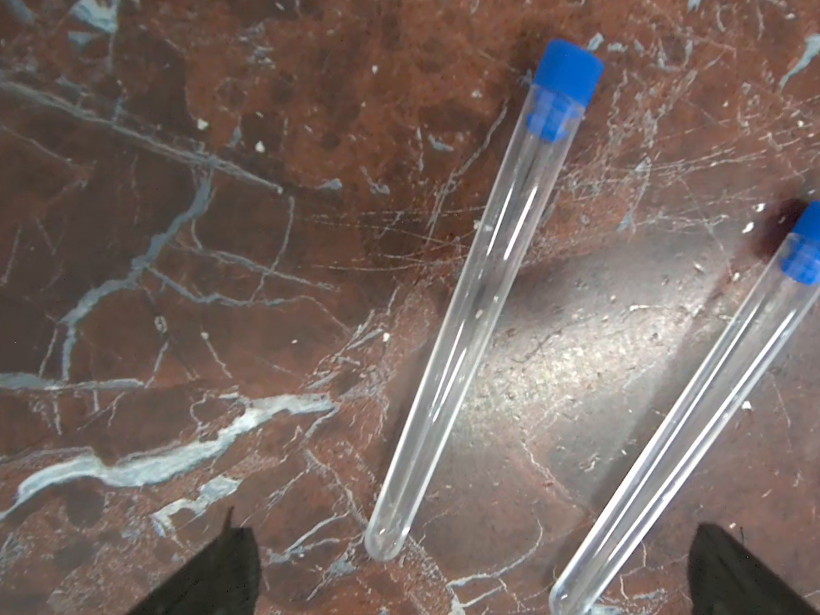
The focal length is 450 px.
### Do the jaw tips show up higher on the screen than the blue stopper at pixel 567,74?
no

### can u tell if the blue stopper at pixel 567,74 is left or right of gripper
right

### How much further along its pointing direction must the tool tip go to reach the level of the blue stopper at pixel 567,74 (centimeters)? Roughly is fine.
6

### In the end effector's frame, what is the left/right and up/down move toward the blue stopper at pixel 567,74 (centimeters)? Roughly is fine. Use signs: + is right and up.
(2, 8)

